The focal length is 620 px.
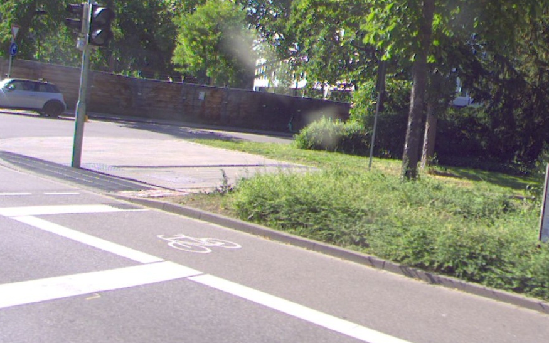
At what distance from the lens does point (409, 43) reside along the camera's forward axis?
33.6ft

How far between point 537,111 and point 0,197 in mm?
19279

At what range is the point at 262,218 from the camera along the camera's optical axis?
8598 millimetres

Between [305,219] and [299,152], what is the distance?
15082 mm

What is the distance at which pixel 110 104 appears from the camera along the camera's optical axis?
119 feet

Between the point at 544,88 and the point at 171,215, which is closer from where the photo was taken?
the point at 171,215

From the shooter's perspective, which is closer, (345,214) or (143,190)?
(345,214)

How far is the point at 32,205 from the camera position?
8.83 m

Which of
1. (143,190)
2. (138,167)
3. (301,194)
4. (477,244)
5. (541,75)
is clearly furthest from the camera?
(541,75)

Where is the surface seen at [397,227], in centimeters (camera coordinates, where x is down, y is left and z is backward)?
(66, -147, -734)

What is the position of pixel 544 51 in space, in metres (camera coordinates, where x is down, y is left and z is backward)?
(-4.31, -10.03, -21.58)

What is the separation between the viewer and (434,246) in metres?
6.86

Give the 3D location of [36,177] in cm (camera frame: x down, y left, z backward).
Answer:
(7, 395, -1160)

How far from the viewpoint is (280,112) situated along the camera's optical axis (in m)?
40.0

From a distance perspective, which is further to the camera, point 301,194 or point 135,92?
point 135,92

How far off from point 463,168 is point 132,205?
1528 cm

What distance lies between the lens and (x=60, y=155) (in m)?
15.1

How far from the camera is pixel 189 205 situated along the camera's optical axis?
9.63 metres

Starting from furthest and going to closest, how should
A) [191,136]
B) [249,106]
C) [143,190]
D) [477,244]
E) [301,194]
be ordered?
[249,106]
[191,136]
[143,190]
[301,194]
[477,244]

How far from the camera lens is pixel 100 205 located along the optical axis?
949 centimetres

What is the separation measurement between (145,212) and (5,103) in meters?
20.6

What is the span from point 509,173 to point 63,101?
62.4 ft

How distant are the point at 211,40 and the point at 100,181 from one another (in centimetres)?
2624
